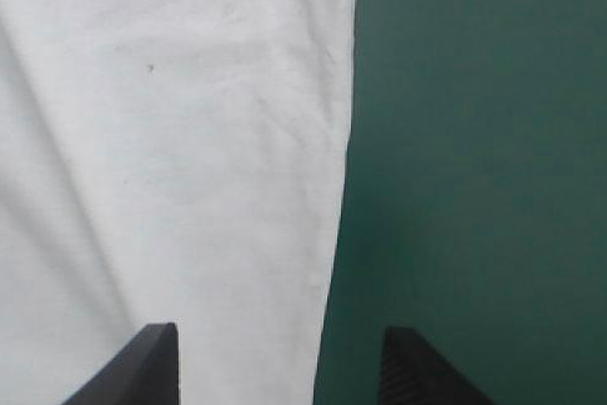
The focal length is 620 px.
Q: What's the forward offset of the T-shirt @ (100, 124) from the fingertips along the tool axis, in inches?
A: 6.2in.
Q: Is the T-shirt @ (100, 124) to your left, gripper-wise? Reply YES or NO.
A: YES.
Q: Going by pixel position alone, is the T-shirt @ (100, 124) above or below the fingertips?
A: Above.
